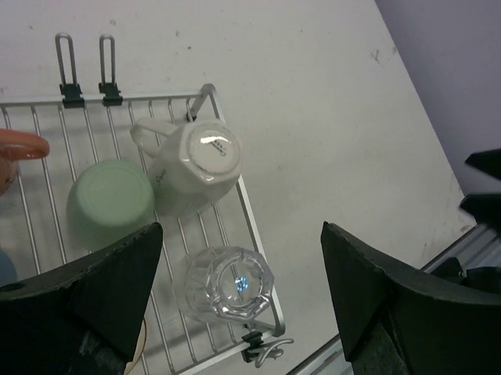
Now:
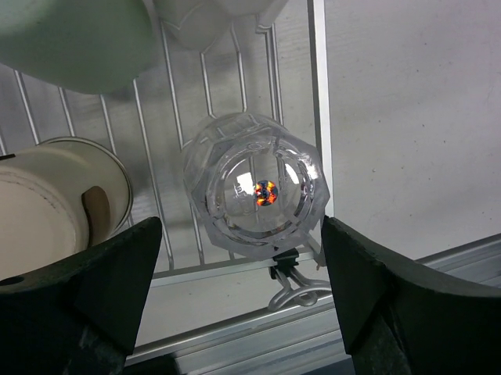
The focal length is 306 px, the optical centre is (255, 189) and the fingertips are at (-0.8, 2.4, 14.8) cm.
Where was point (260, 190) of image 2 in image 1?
[239, 282]
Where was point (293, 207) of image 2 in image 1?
[257, 289]
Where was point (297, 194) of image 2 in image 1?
[257, 282]
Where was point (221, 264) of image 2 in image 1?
[208, 358]
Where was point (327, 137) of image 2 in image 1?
[261, 248]
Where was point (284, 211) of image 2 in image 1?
[253, 292]
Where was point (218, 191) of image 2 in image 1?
[219, 286]
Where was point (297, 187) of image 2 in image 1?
[256, 279]
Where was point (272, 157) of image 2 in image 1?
[241, 264]
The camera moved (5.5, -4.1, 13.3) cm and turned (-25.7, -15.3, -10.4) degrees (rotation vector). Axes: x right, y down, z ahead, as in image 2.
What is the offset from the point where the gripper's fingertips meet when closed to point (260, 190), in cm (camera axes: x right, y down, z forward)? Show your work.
Match in image 1: (239, 282)
Lens distortion: small
With the camera's turn undone = (239, 282) rotated by (25.7, 15.3, 10.4) degrees = (318, 145)
Disparity in x = 318 − 260 = 58 px
Pixels from centre = 318 − 255 = 63 px
Depth = (focal length × move right − pixels from centre × move ahead) / disparity = (306 × 5.5 − 63 × 13.3) / 58 = (1683 − 837.9) / 58 = 845.1 / 58 = 14.6 cm
Right of the camera = (x − centre x) × depth / focal length = (260 − 255) × 14.6 / 306 = 0.2 cm
Down from the camera = (y − centre y) × depth / focal length = (190 − 189) × 14.6 / 306 = 0.0 cm
From the fingertips = (right, down, depth) − fingertips = (0.2, 0.0, 14.6) − (-0.8, 2.4, 14.8) = (1.0, -2.4, -0.2) cm
If I closed now, would that point be between the fingertips? no
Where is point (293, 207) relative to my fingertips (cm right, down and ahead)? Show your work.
Match in image 1: (257, 289)
Lens distortion: small
With the camera's turn undone = (257, 289) rotated by (25.7, 15.3, 10.4) degrees = (334, 155)
Disparity in y = 155 − 207 = -52 px
Pixels from centre = 155 − 189 = -34 px
Depth = (focal length × move down − pixels from centre × move ahead) / disparity = (306 × (-4.1) − (-34) × 13.3) / (-52) = (-1254.6 − (-452.2)) / (-52) = -802.4 / (-52) = 15.4 cm
Right of the camera = (x − centre x) × depth / focal length = (293 − 255) × 15.4 / 306 = 1.9 cm
Down from the camera = (y − centre y) × depth / focal length = (207 − 189) × 15.4 / 306 = 0.9 cm
From the fingertips = (right, down, depth) − fingertips = (1.9, 0.9, 15.4) − (-0.8, 2.4, 14.8) = (2.7, -1.5, 0.6) cm
If I closed now, would that point be between the fingertips? maybe
